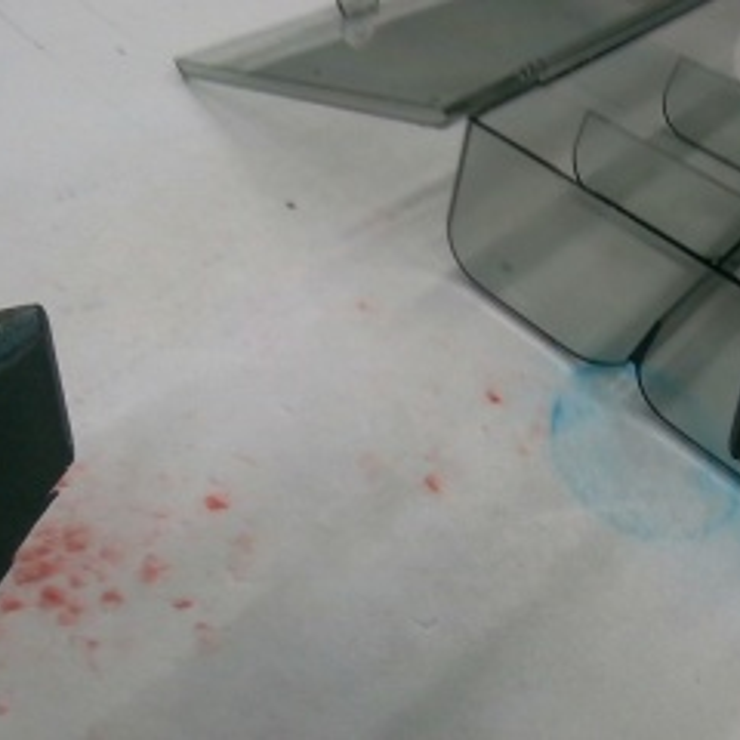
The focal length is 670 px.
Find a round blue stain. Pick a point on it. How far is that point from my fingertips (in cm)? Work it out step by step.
Where the fingertips would meet: at (396, 341), depth: about 10.8 cm
Round blue stain: at (645, 485), depth: about 15.1 cm
Forward = object depth - fingertip depth = 15.1 - 10.8 = 4.3 cm
Right of the fingertips: about 5.8 cm
Down from the fingertips: about 3.1 cm
Total distance = sqrt(forward^2 + right^2 + down^2) = sqrt(4.3^2 + 5.8^2 + 3.1^2) = 7.9 cm
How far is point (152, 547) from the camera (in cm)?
13.1
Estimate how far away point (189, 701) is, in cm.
11.5
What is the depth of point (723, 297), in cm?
13.4
